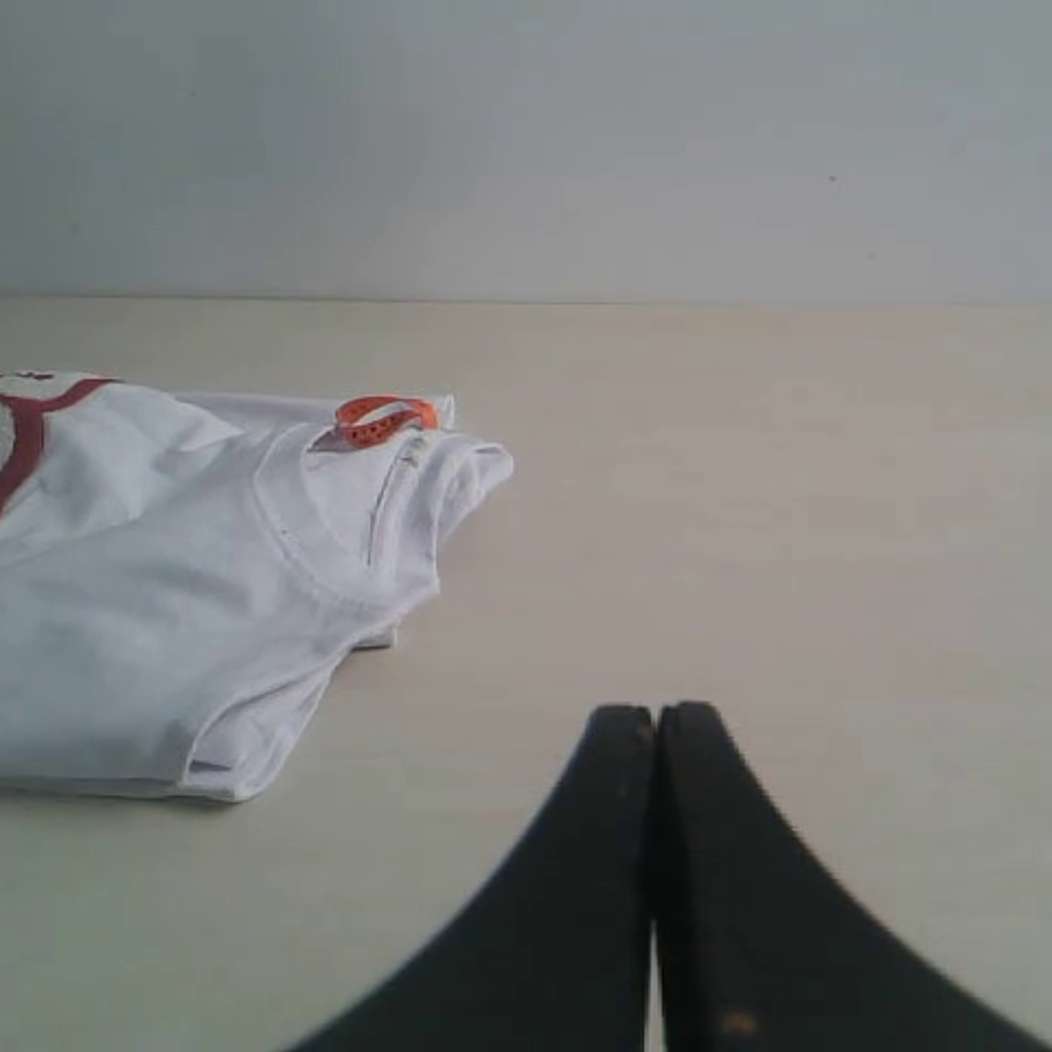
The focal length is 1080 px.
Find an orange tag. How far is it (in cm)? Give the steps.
Pixel: (356, 421)
Endpoints: (337, 429), (433, 405)
Span in pixels = √((433 − 337)² + (429 − 405)²) = 99 px
Physical span ≈ 4.5 cm
Distance from the camera = focal length × physical span / span in pixels = 1080 × 4.5 / 99 = 49.1 cm
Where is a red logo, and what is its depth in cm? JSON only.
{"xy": [1, 410], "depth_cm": 47.7}
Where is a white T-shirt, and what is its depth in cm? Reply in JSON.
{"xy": [172, 564], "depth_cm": 39.5}
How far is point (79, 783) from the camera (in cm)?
35.3
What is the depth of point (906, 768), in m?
0.37
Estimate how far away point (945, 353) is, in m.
0.64
